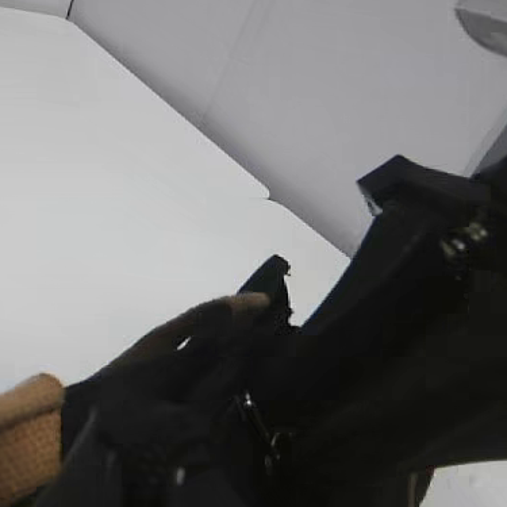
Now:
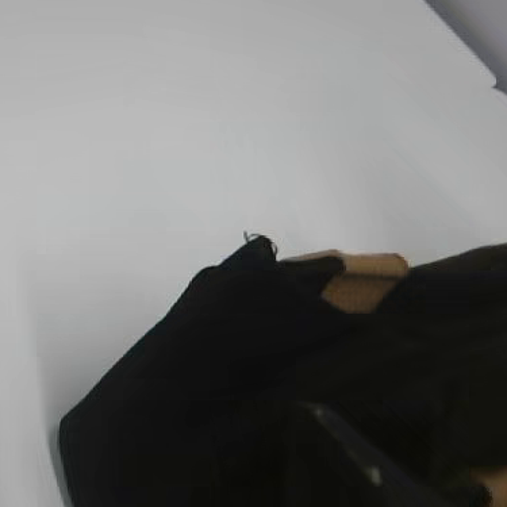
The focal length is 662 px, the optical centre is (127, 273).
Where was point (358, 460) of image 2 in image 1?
on the gripper
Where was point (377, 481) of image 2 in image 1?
on the gripper
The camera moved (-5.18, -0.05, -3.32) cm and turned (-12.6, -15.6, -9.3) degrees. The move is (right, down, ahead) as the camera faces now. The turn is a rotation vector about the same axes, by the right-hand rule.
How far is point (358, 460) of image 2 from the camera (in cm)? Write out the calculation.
In image 1: it moves with the camera, so can't triangulate
Estimated depth ≈ 9.3 cm
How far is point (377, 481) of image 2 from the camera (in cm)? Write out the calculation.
In image 1: it moves with the camera, so can't triangulate
Estimated depth ≈ 8.8 cm
